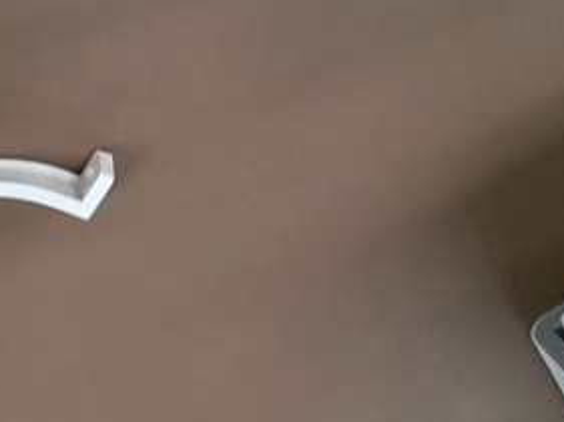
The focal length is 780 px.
Looking through the camera, the spot at (354, 181) is about 0.412 metres away.
From the lens, the spot at (113, 346) is about 0.414 metres away.
The 3D distance between the spot at (510, 77) and the spot at (292, 9) comes to 0.122 metres.
The spot at (354, 183) is at a depth of 0.412 metres.
